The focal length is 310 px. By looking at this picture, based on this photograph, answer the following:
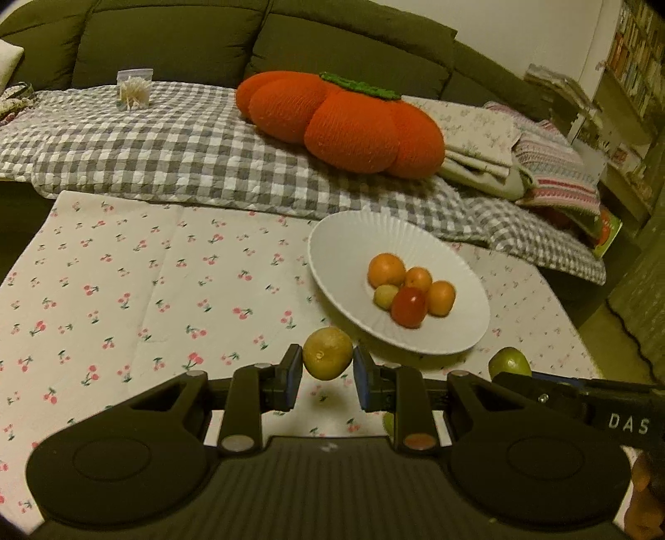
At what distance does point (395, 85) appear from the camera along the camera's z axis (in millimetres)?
766

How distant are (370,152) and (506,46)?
1215 mm

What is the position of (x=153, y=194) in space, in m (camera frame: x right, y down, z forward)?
(-0.219, -0.107, 0.334)

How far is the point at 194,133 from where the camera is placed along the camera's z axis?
36.8 centimetres

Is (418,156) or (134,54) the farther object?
(134,54)

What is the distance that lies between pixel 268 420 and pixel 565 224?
0.899m

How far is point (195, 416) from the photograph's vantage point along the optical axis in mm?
76

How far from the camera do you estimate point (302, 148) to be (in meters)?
0.433

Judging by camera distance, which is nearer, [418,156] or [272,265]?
[272,265]

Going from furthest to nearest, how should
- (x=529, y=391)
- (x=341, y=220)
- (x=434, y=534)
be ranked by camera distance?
(x=341, y=220) → (x=529, y=391) → (x=434, y=534)

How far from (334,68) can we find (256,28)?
26.5 cm

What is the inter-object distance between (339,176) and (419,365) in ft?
0.922

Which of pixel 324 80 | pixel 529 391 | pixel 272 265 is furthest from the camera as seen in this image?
pixel 324 80

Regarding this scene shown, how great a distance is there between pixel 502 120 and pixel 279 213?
638 millimetres

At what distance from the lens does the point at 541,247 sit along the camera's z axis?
55.9 cm

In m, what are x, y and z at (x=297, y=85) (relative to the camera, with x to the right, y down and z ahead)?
(-0.044, -0.274, 0.376)

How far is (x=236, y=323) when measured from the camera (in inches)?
10.26

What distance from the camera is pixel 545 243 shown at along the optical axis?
56.9cm

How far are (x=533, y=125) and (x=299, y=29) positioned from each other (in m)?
0.722

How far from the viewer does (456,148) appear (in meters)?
0.596

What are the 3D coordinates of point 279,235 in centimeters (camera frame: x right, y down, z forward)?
(-5.9, -5.2, 36.3)

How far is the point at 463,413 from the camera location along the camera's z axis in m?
0.073

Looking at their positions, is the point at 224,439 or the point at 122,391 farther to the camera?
the point at 122,391
